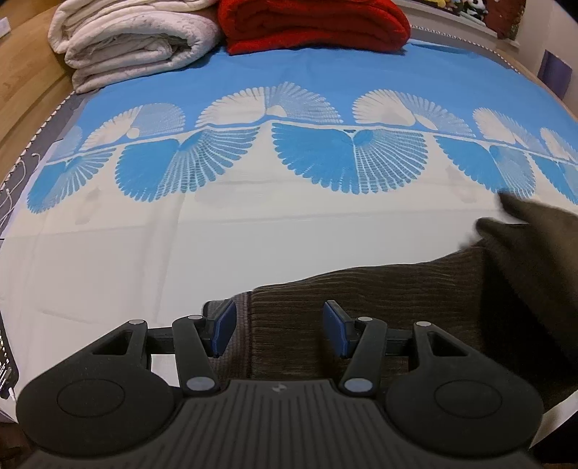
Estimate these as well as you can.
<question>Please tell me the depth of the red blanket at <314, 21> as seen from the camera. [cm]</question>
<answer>59.6 centimetres.</answer>
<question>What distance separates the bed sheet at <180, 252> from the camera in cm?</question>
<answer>32.2 centimetres.</answer>
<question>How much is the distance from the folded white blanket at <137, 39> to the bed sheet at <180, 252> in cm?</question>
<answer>74.7 centimetres.</answer>
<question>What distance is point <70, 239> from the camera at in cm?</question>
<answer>34.7 centimetres.</answer>
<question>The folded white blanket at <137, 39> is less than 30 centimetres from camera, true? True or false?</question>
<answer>False.</answer>
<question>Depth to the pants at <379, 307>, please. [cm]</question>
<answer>24.0 centimetres.</answer>
